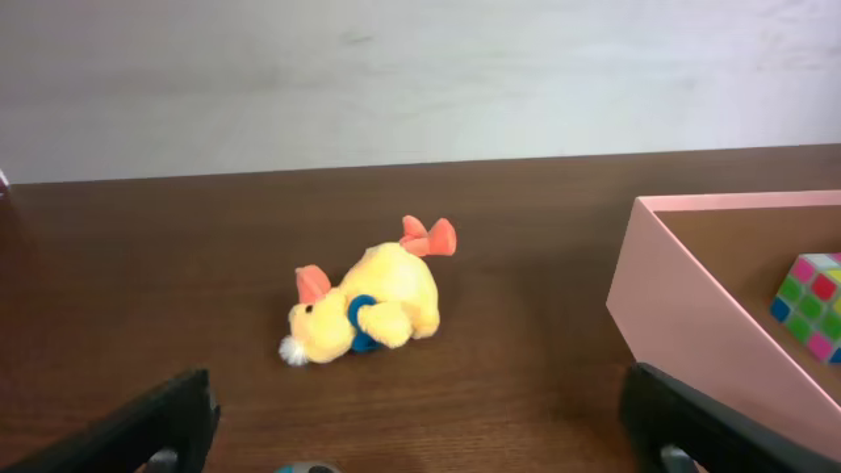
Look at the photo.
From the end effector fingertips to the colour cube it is 0.36 m.
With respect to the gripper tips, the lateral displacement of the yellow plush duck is 0.04 m left.
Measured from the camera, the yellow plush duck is 0.30 m away.
